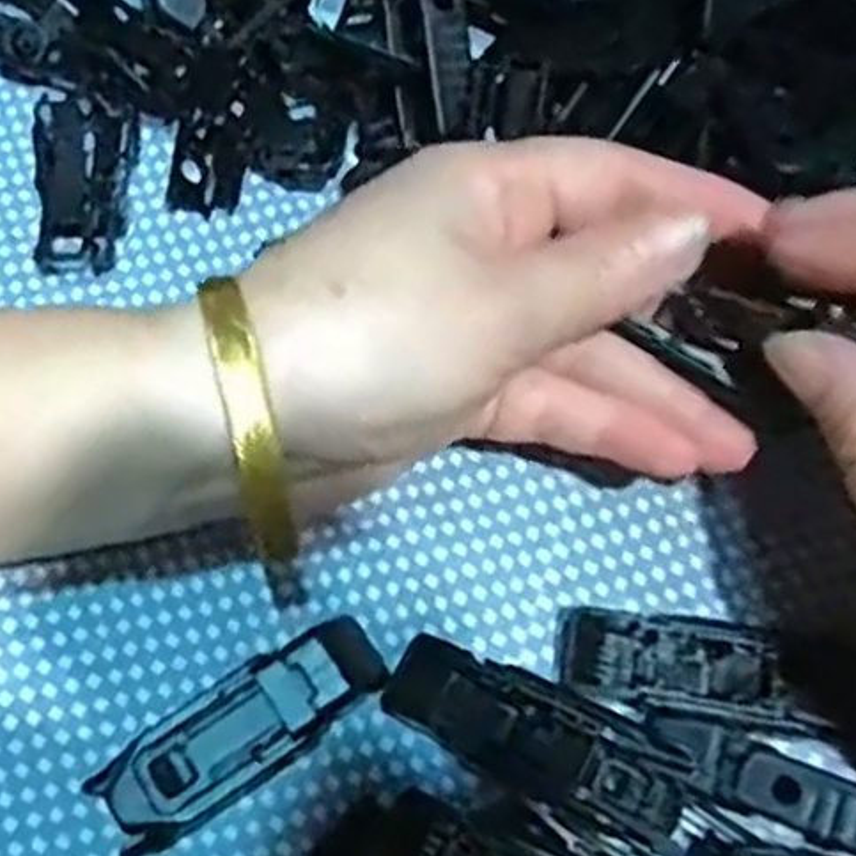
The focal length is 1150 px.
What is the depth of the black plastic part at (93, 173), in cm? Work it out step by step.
Edge pixels: (80, 93), (75, 272)
Real size ≈ 4.7 cm
Size in pixels = √((80 − 75)² + (272 − 93)²) = 179 px
Depth = focal length × real size / size in pixels = 1150 × 4.7 / 179 = 30.2 cm
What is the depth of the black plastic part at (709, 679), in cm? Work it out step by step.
Edge pixels: (558, 672), (828, 723)
Real size ≈ 6.0 cm
Size in pixels = √((828 − 558)² + (723 − 672)²) = 275 px
Depth = focal length × real size / size in pixels = 1150 × 6.0 / 275 = 25.1 cm
